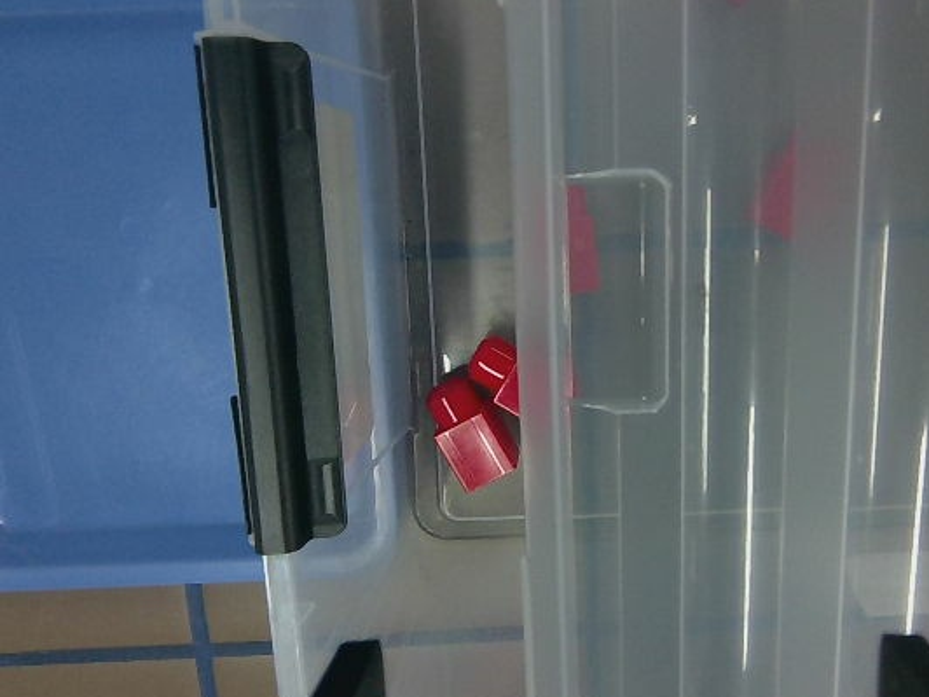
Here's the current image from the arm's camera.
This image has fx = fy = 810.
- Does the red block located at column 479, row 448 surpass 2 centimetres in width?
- Yes
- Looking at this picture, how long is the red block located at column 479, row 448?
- 5.8 centimetres
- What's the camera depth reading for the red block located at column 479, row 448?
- 43.0 centimetres
